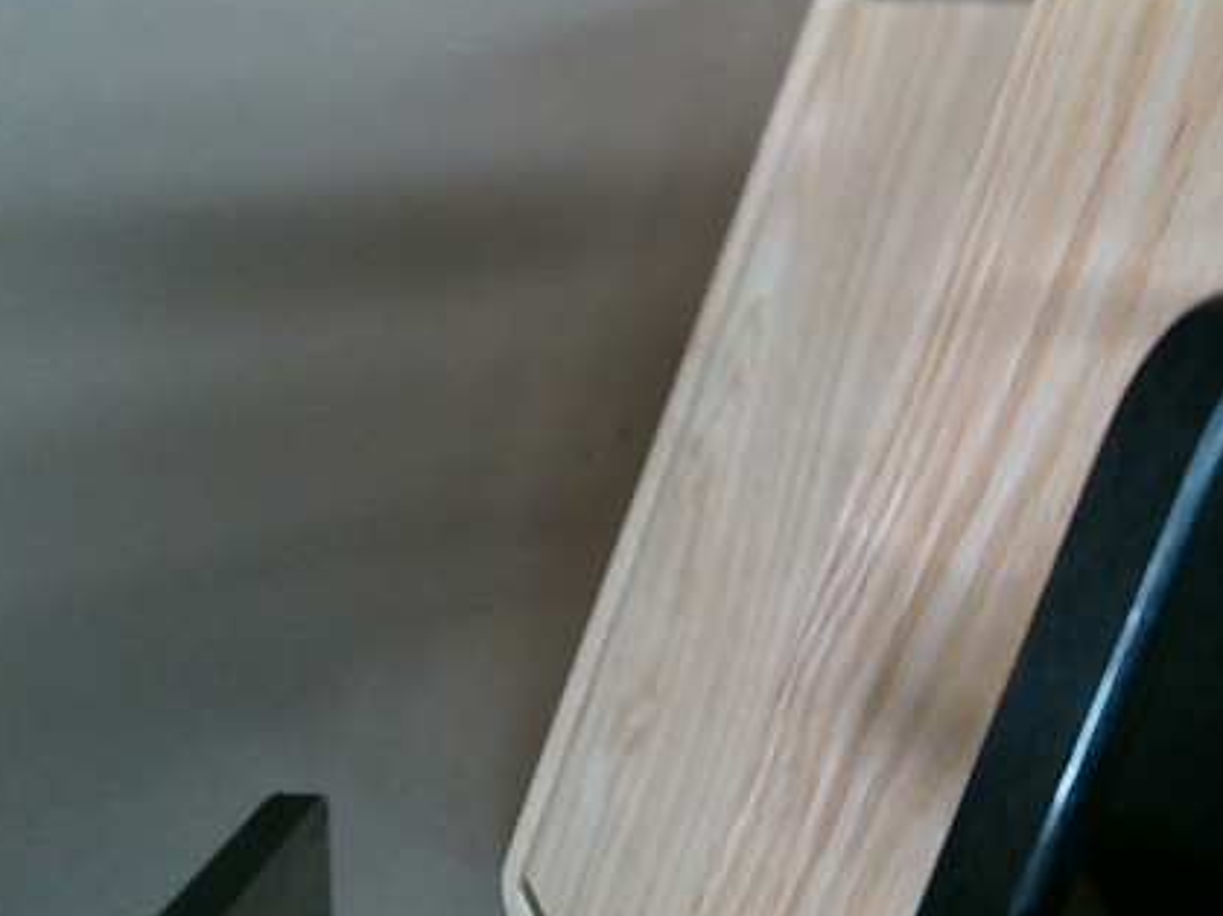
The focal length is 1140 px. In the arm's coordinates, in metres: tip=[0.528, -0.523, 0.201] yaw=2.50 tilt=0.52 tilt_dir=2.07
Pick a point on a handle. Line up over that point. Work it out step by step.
Handle: at (1166, 555)
Spot straight below the gripper: (365, 354)
Offset right in the image ~ 0.031 m
Offset up in the image ~ 0.053 m (as if seen from straight overhead; perspective puts the point's pixel below the landing spot)
Image right, in the arm's axes = (cos(yaw), sin(yaw)) = (cos(2.50), sin(2.50)) = (-0.801, 0.598)
Image up, in the arm's axes = (-sin(yaw), cos(yaw)) = (-0.598, -0.801)
Move = offset right * image right + offset up * image up = 0.031 * (-0.801, 0.598) + 0.053 * (-0.598, -0.801) = (-0.057, -0.024) m
Goal = tip + move = (0.528, -0.523) + (-0.057, -0.024) = (0.471, -0.547) m
Length of the move = sqrt((-0.057)**2 + (-0.024)**2) = 0.062 m
Lined up before moving (within 0.02 m)? 0.062 >= 0.02, so no
